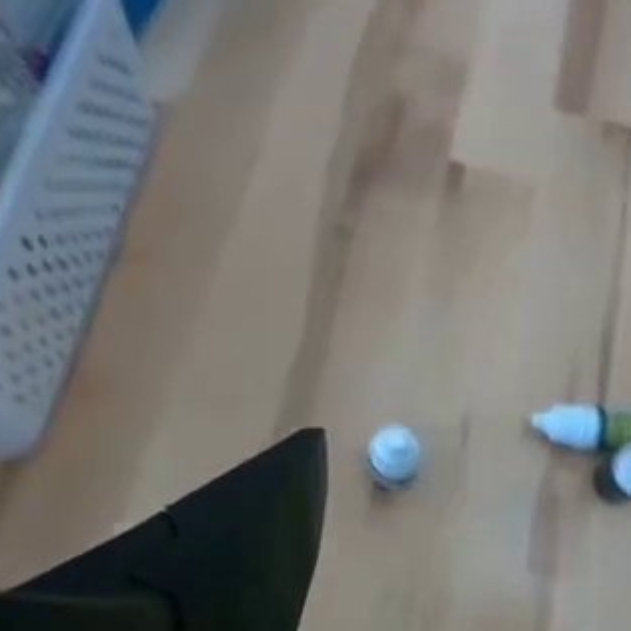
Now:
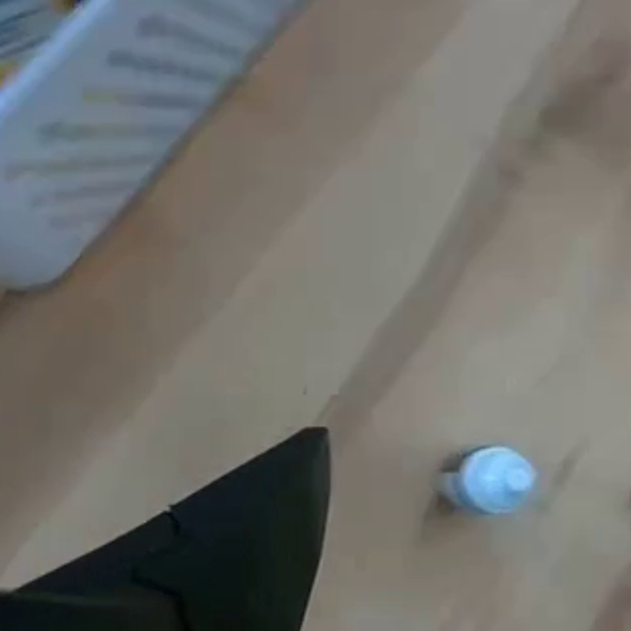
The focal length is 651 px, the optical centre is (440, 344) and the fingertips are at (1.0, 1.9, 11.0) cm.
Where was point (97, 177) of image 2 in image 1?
[37, 357]
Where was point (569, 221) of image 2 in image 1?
[400, 247]
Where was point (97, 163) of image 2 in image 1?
[33, 346]
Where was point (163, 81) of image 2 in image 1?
[58, 272]
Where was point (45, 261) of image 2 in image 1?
[21, 431]
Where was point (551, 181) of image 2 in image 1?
[376, 225]
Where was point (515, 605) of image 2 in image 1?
[463, 544]
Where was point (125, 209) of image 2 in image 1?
[67, 377]
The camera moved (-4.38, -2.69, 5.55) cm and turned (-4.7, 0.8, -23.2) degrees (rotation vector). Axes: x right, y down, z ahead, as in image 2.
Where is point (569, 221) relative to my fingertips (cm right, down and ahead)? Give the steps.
Same point in image 1: (400, 247)
Lens distortion: small
With the camera's turn undone = (400, 247) rotated by (4.7, -0.8, 23.2) degrees = (443, 183)
Shift in x = 443 - 569 = -126 px
Pixels from centre = 443 - 440 = 3 px
Depth = (focal length * move right - pixels from centre * move ahead) / shift = (651 * (-4.38) - 3 * 5.55) / (-126) = (-2851.38 - 16.65) / (-126) = -2868.03 / (-126) = 22.8 cm
Right of the camera = (x - centre x) * depth / focal length = (569 - 440) * 22.8 / 651 = 4.5 cm
Down from the camera = (y - centre y) * depth / focal length = (221 - 344) * 22.8 / 651 = -4.3 cm
From the fingertips = (right, down, depth) - fingertips = (4.5, -4.3, 22.8) - (1.0, 1.9, 11.0) = (3.5, -6.2, 11.8) cm
Between the fingers? no
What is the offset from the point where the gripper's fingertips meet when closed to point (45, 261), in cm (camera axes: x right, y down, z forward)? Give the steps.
Same point in image 1: (21, 431)
Lens distortion: small
With the camera's turn undone = (21, 431) rotated by (4.7, -0.8, 23.2) degrees = (17, 204)
Shift in y = 204 - 261 = -57 px
Pixels from centre = 204 - 344 = -140 px
Depth = (focal length * move down - pixels from centre * move ahead) / shift = (651 * (-2.69) - (-140) * 5.55) / (-57) = (-1751.19 - (-777)) / (-57) = -974.19 / (-57) = 17.1 cm
Right of the camera = (x - centre x) * depth / focal length = (45 - 440) * 17.1 / 651 = -10.4 cm
Down from the camera = (y - centre y) * depth / focal length = (261 - 344) * 17.1 / 651 = -2.2 cm
From the fingertips = (right, down, depth) - fingertips = (-10.4, -2.2, 17.1) - (1.0, 1.9, 11.0) = (-11.4, -4.1, 6.1) cm
Between the fingers? no
